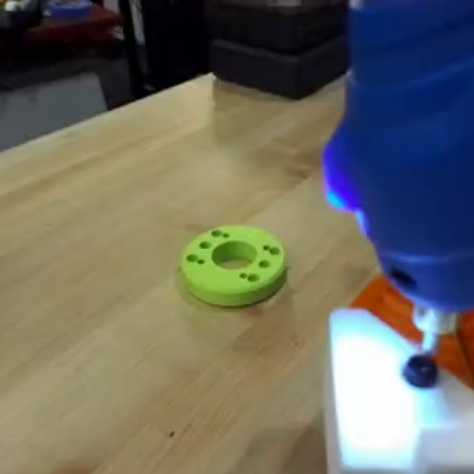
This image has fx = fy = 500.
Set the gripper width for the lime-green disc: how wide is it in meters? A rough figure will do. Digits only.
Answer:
0.09
